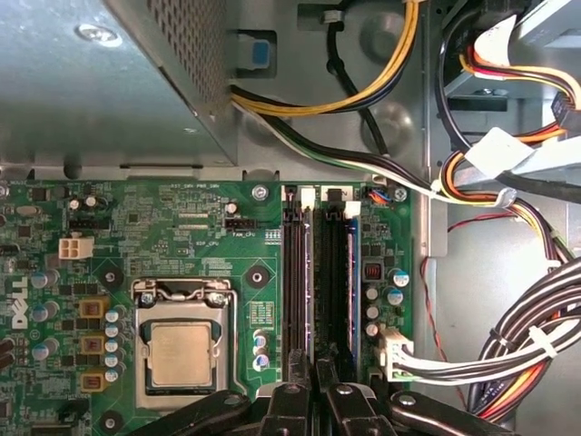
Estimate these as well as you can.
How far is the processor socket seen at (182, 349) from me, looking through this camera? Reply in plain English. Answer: Around 18.0 centimeters.
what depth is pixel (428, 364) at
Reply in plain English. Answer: The camera is 15.2 centimeters from pixel (428, 364).
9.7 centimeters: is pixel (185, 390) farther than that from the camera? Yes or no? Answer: yes
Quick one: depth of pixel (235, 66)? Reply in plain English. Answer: Roughly 18.5 centimeters from the viewpoint.
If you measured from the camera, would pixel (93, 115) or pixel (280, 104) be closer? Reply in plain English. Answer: That would be pixel (93, 115).
